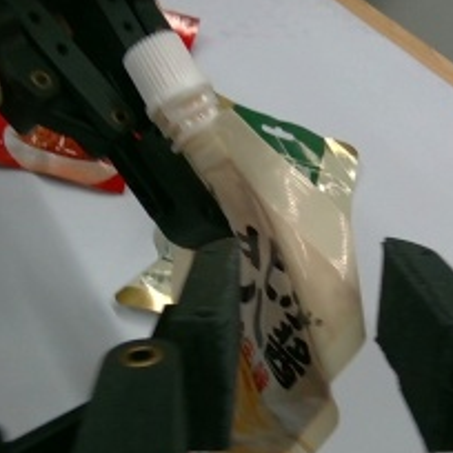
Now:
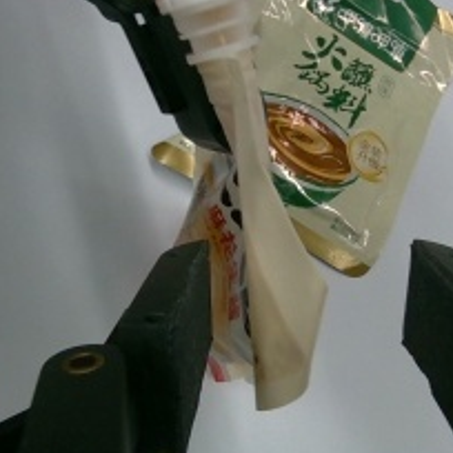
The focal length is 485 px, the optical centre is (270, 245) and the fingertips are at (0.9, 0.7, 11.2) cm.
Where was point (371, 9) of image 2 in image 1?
[273, 149]
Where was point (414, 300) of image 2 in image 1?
[385, 298]
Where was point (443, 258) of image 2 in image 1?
[411, 256]
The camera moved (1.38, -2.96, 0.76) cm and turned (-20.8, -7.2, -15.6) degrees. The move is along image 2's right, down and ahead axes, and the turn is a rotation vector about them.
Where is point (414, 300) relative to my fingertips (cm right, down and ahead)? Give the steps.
Same point in image 1: (385, 298)
Lens distortion: small
Corrected for the turn = (385, 298) rotated by (20.8, 7.2, 15.6) degrees = (459, 160)
Shift in y = 160 − 300 = -140 px
Pixels from centre = 160 − 245 = -85 px
Depth = (focal length × move down − pixels from centre × move ahead) / shift = (485 × (-2.96) − (-85) × 0.76) / (-140) = (-1435.6 − (-64.6)) / (-140) = -1371 / (-140) = 9.8 cm
Right of the camera = (x − centre x) × depth / focal length = (414 − 270) × 9.8 / 485 = 2.9 cm
Down from the camera = (y − centre y) × depth / focal length = (300 − 245) × 9.8 / 485 = 1.1 cm
From the fingertips = (right, down, depth) − fingertips = (2.9, 1.1, 9.8) − (0.9, 0.7, 11.2) = (2.0, 0.4, -1.4) cm
Would the fingertips close on that exact spot? maybe
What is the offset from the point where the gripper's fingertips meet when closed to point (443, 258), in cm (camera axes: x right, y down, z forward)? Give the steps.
Same point in image 1: (411, 256)
Lens distortion: small
Corrected for the turn = (411, 256) rotated by (20.8, 7.2, 15.6) degrees = (504, 123)
Shift in y = 123 − 258 = -135 px
Pixels from centre = 123 − 245 = -122 px
Depth = (focal length × move down − pixels from centre × move ahead) / shift = (485 × (-2.96) − (-122) × 0.76) / (-135) = (-1435.6 − (-92.72)) / (-135) = -1342.88 / (-135) = 9.9 cm
Right of the camera = (x − centre x) × depth / focal length = (443 − 270) × 9.9 / 485 = 3.5 cm
Down from the camera = (y − centre y) × depth / focal length = (258 − 245) × 9.9 / 485 = 0.3 cm
From the fingertips = (right, down, depth) − fingertips = (3.5, 0.3, 9.9) − (0.9, 0.7, 11.2) = (2.6, -0.4, -1.3) cm
Would the fingertips close on that exact spot? maybe
